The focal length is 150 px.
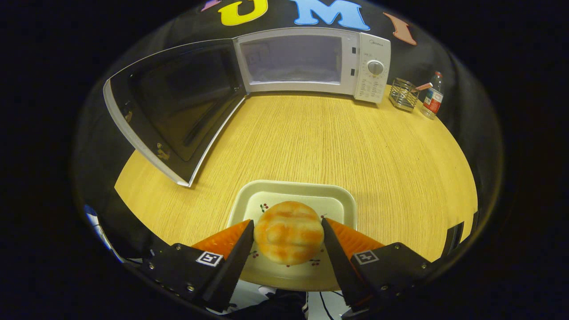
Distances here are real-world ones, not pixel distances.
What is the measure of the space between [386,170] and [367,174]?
37 millimetres

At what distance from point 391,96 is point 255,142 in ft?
1.456

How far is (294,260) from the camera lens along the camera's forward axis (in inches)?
3.85

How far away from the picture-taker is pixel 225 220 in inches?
6.65

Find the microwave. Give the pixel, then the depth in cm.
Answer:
(311, 62), 27.3 cm

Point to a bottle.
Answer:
(433, 95)

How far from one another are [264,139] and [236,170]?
7.9 cm

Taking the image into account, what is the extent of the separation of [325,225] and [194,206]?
7.44 inches

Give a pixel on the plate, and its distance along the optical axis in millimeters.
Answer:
(266, 195), 185 millimeters

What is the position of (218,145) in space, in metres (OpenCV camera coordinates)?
(-0.136, -0.046, 0.258)

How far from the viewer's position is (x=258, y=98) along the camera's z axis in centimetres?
36.0

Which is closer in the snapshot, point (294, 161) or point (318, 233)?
point (318, 233)

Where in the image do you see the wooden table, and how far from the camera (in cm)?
(378,146), 22.0 cm

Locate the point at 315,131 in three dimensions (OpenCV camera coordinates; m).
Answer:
(0.048, -0.070, 0.251)

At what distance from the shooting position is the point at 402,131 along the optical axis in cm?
24.1

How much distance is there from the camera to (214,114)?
238 mm

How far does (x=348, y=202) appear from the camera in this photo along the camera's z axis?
0.528 ft

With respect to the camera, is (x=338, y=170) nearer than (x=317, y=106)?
Yes

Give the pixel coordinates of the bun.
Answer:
(289,231)

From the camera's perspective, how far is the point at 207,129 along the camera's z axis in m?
0.221

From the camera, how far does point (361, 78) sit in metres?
0.246

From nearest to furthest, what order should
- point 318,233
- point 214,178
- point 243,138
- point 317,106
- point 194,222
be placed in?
1. point 318,233
2. point 194,222
3. point 214,178
4. point 243,138
5. point 317,106
